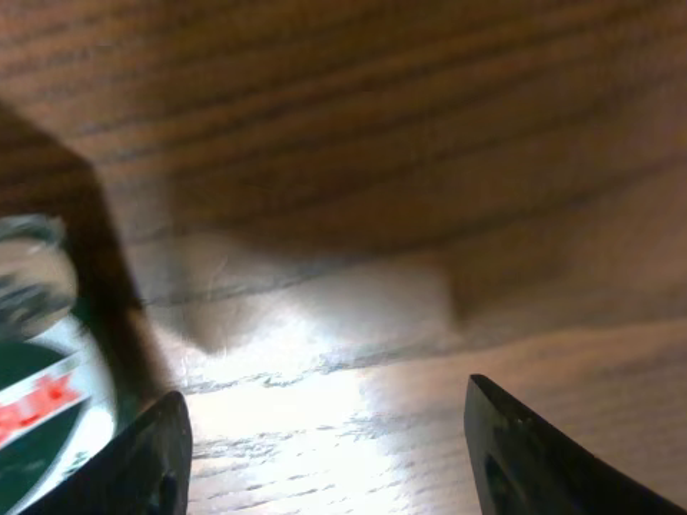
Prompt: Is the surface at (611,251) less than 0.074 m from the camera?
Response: no

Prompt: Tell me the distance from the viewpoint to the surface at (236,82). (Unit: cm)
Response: That's 9.1 cm.

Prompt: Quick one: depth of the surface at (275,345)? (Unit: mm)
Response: Roughly 111 mm from the viewpoint.

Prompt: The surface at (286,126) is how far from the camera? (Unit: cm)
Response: 9.5 cm, roughly.

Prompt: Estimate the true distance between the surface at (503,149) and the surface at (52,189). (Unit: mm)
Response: I get 96 mm.

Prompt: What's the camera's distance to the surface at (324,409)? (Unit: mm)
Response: Close to 118 mm.

